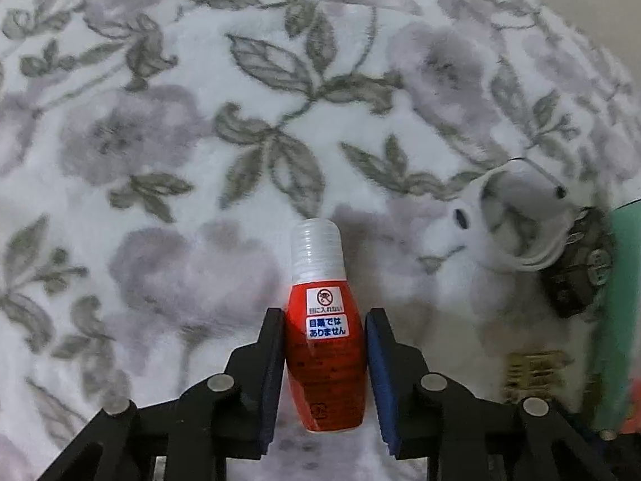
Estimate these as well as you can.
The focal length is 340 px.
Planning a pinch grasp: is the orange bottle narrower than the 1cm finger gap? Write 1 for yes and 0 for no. 0
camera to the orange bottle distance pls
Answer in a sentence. The orange bottle sits 10.9cm from the camera.
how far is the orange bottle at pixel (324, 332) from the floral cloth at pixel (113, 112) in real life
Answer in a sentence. The floral cloth at pixel (113, 112) and the orange bottle at pixel (324, 332) are 13.8cm apart.
